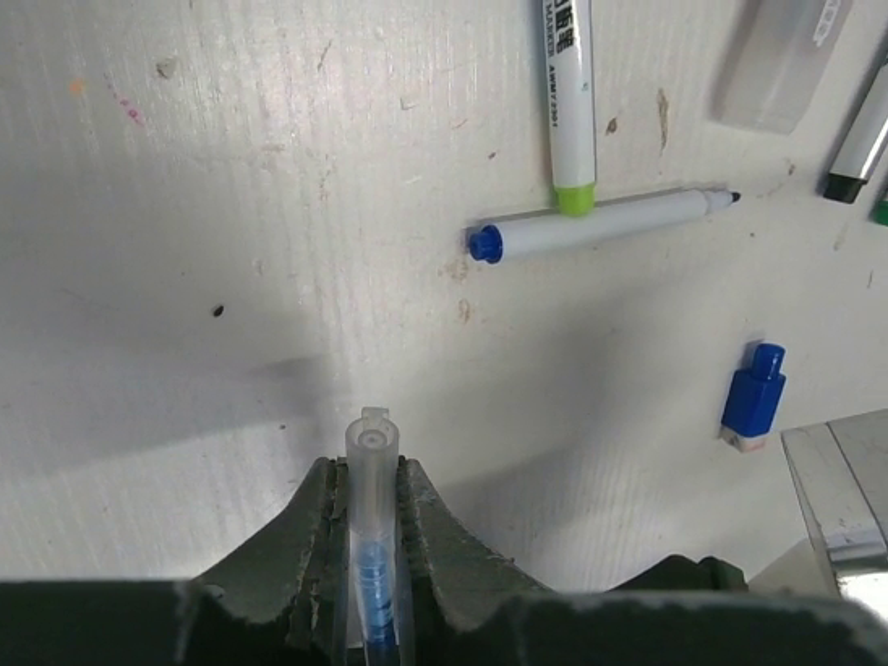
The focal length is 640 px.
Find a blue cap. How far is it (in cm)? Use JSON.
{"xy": [757, 384], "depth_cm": 22.2}
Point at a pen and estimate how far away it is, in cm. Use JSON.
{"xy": [574, 106], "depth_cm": 14.6}
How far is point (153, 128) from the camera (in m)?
0.125
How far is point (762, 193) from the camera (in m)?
0.193
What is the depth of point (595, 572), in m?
0.252
